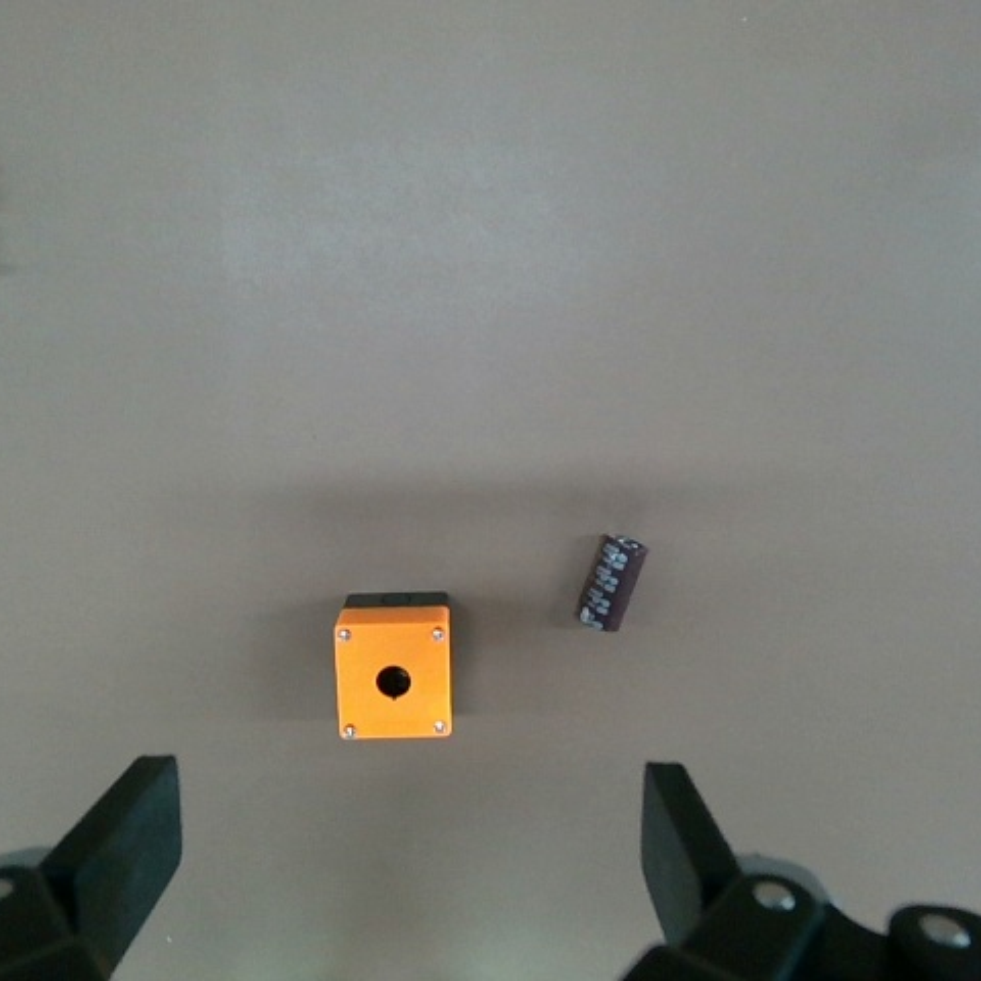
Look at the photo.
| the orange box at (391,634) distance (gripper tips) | 13.3 inches. |
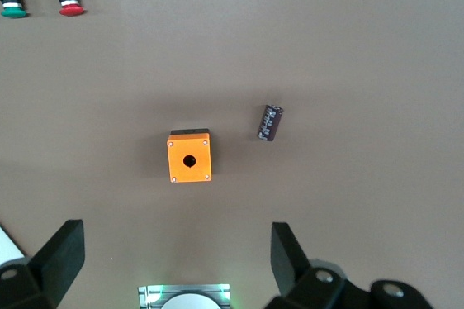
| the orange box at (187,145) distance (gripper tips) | 15.1 inches. |
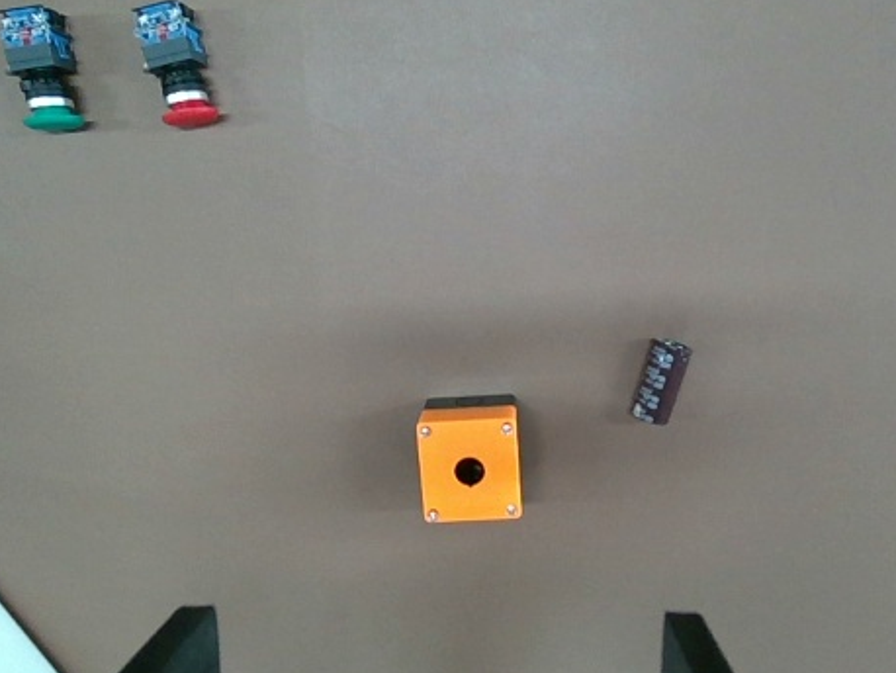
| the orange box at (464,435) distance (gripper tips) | 15.1 inches. |
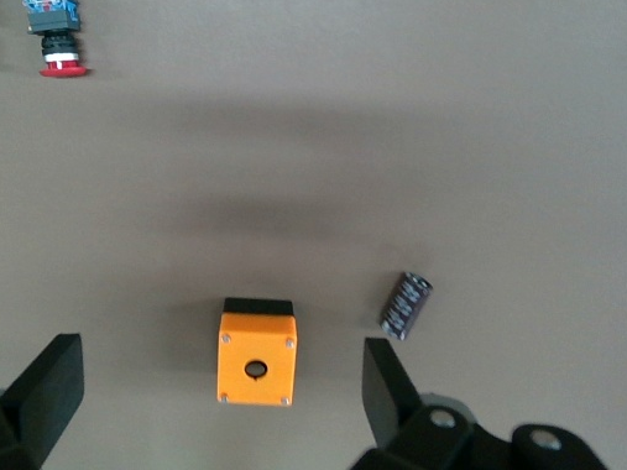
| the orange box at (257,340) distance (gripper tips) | 11.5 inches. |
